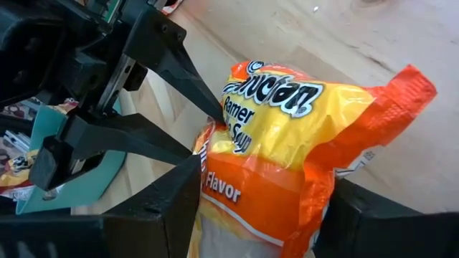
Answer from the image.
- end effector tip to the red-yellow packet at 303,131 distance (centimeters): 4.3
